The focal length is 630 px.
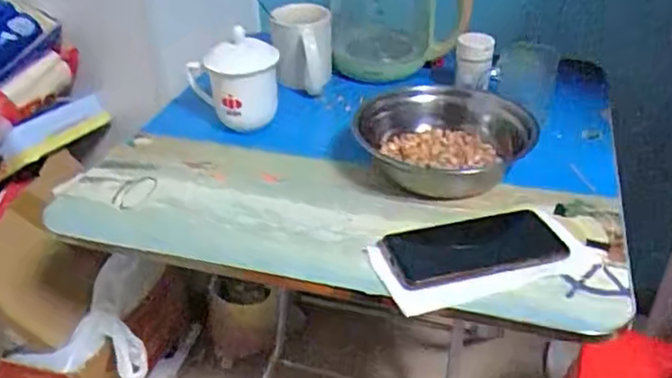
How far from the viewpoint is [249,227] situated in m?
0.644

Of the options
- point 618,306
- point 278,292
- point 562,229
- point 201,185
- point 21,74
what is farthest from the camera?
point 278,292

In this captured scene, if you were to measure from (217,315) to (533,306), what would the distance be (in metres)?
0.641

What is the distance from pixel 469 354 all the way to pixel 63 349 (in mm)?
668

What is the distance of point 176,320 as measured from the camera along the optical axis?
107.7cm

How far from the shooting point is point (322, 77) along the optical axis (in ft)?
2.747

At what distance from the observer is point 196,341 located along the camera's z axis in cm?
107.8

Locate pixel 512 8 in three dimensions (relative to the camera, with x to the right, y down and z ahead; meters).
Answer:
(0.243, -0.249, 0.870)

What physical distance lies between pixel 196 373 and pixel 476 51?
2.181 ft

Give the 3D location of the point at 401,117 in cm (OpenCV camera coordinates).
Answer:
(7.8, -8.5, 75.4)

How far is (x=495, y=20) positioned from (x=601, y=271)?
1.514ft

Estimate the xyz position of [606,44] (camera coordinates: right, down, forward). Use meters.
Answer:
(0.388, -0.207, 0.905)

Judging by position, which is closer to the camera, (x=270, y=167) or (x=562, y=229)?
(x=562, y=229)

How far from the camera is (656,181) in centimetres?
102.8

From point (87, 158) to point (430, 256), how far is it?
0.578 metres

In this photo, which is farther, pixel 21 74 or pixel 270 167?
pixel 21 74

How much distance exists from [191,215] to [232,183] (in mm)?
73

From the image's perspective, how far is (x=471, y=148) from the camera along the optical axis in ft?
2.468

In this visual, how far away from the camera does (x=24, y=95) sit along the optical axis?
2.905ft

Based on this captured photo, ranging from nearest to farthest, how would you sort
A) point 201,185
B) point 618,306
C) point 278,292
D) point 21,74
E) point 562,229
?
point 618,306 < point 562,229 < point 201,185 < point 21,74 < point 278,292

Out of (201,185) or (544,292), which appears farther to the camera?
(201,185)

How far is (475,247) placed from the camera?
607 mm

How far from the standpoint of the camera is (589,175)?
82.8 cm
